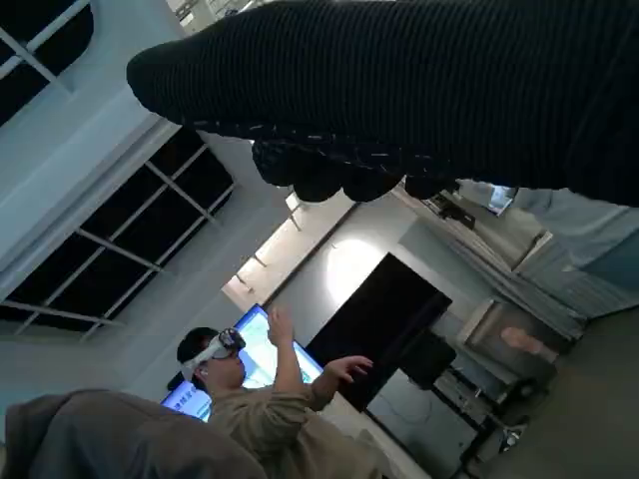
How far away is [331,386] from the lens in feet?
3.742

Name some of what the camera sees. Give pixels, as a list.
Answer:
- person [249, 399]
